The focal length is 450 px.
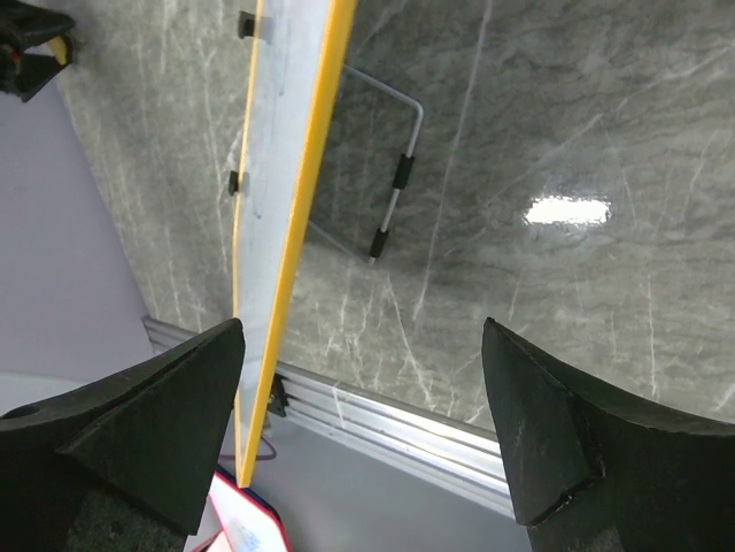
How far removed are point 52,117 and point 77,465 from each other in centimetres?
83.0

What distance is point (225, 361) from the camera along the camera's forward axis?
0.131 m

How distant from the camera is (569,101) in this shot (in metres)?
0.265

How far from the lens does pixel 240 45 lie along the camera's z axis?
409mm

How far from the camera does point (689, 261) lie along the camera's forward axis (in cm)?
25.9

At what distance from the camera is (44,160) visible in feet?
2.294

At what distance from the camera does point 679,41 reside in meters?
0.224

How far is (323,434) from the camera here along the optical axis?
1.956ft

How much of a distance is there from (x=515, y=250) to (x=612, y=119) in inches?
4.15

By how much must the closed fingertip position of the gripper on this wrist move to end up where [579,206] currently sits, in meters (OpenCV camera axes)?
(0.134, -0.061, 0.136)

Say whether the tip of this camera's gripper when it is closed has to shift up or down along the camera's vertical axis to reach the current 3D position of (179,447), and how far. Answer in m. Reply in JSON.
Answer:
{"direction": "down", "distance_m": 0.021}

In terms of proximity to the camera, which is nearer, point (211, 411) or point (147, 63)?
point (211, 411)

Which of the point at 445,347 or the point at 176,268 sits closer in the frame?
the point at 445,347

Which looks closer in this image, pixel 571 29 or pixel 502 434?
pixel 502 434

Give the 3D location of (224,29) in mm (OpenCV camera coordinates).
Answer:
(-141, -226, 415)

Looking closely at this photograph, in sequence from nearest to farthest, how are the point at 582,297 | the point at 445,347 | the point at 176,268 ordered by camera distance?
the point at 582,297 → the point at 445,347 → the point at 176,268

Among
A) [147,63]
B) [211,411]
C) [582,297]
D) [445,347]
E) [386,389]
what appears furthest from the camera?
[147,63]

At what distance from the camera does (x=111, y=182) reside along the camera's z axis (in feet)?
2.285

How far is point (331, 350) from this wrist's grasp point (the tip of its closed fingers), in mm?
374

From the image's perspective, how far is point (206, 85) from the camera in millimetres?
462

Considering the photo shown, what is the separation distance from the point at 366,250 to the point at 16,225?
1.995ft

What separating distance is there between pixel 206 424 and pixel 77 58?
693 millimetres

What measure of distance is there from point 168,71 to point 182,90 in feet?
0.087

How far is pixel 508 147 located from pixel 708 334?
166mm

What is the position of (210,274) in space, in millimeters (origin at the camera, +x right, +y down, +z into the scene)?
(-227, 1, 617)

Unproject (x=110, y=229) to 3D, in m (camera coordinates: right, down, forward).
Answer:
(-0.465, -0.077, 0.783)

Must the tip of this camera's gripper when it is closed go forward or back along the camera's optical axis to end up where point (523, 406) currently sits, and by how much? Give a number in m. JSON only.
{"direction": "back", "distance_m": 0.045}
